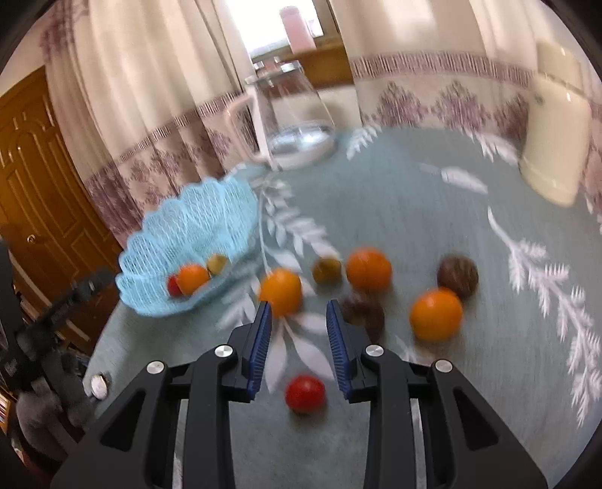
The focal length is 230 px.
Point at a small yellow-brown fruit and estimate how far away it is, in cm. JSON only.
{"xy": [327, 269], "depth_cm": 20.7}
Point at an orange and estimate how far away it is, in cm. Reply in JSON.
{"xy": [281, 287], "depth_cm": 19.3}
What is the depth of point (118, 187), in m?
1.064
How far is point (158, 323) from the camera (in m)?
0.235
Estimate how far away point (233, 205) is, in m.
0.313
